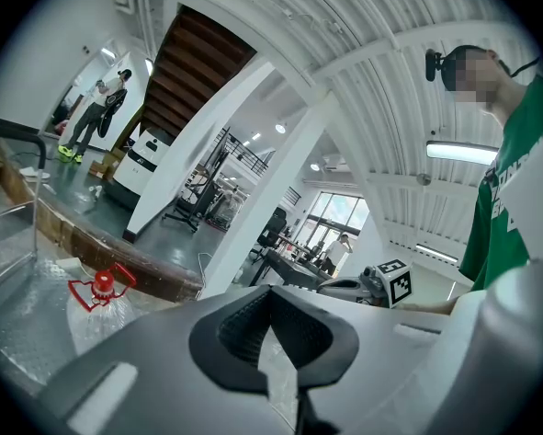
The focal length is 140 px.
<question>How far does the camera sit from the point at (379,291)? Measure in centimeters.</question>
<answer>20.7 cm.</answer>
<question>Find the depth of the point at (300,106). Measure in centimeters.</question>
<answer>511.4 cm.</answer>
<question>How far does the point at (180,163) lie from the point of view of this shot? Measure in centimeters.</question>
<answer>134.8 cm.</answer>
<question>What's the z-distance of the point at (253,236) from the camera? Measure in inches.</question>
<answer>49.3 in.</answer>
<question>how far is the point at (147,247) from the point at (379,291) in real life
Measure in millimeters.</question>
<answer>1597 mm.</answer>
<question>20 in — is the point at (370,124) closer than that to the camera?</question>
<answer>No.</answer>
